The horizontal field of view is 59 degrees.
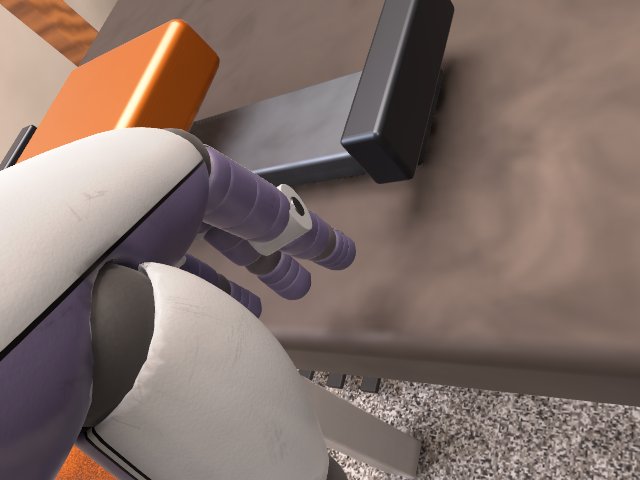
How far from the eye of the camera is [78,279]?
74 mm

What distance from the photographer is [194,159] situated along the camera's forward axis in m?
0.122

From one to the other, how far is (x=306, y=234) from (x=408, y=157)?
0.228 ft

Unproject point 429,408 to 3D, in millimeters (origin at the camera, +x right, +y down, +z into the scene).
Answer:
(220, 338, 1128)

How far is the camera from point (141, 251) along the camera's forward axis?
92 millimetres

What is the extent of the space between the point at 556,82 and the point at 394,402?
102.6 cm

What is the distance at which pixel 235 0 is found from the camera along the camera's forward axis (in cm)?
50.6

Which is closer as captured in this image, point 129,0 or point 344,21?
point 344,21

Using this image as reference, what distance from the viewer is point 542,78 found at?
24.7 centimetres

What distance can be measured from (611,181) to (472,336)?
0.075m

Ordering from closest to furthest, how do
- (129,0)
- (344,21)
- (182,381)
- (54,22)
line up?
(182,381), (344,21), (129,0), (54,22)

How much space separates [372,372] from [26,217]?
20.6 cm

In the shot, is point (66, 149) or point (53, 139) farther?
point (53, 139)

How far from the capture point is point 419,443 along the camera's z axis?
109.1cm

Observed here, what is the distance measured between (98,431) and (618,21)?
254mm

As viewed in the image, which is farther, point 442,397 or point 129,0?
point 442,397

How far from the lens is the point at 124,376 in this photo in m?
0.077

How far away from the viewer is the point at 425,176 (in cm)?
25.9

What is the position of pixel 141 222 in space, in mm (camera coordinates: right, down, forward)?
(-30, -3, 94)

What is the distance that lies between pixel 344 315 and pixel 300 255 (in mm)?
61

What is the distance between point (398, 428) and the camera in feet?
3.760

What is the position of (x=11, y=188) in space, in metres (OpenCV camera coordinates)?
(-0.044, -0.007, 0.080)

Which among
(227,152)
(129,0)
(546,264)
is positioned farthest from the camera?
(129,0)
